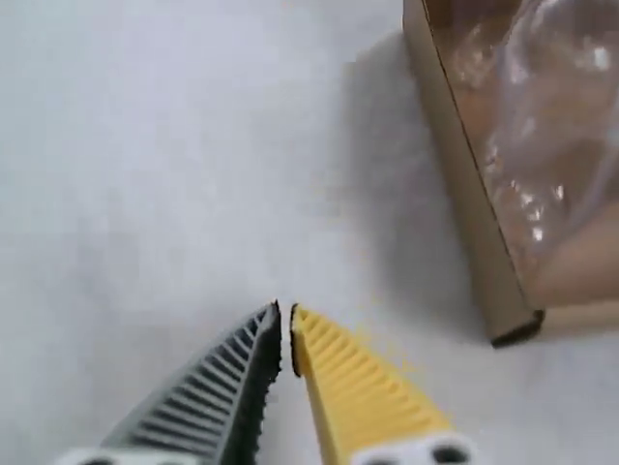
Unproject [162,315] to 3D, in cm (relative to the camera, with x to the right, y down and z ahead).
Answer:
(-5.8, 3.2, 17.4)

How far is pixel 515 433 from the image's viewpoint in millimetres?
143

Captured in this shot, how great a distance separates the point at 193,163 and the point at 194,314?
0.225ft

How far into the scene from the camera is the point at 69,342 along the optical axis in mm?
175

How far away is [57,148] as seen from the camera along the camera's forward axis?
212 mm

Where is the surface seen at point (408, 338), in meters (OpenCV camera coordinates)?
(0.036, 0.037, 0.158)

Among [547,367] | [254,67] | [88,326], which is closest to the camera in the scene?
[547,367]

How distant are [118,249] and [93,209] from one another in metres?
0.025

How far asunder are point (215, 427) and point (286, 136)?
13.8cm

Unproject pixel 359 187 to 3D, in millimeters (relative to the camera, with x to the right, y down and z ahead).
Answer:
(21, -20, 181)

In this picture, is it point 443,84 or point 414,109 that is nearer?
point 443,84

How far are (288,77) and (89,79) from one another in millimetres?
105

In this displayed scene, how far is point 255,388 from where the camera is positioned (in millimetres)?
101

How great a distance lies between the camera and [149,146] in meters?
0.204

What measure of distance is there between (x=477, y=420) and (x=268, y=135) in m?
0.140

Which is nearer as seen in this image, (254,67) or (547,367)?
(547,367)

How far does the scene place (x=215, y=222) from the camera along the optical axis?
0.185m

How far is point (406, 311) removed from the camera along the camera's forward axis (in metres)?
0.161

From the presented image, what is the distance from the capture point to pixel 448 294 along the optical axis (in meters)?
0.161

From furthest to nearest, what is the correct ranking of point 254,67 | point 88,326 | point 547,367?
point 254,67
point 88,326
point 547,367

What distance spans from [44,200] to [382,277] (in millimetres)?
157

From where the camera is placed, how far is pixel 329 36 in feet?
0.699

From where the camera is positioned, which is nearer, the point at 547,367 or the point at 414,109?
the point at 547,367
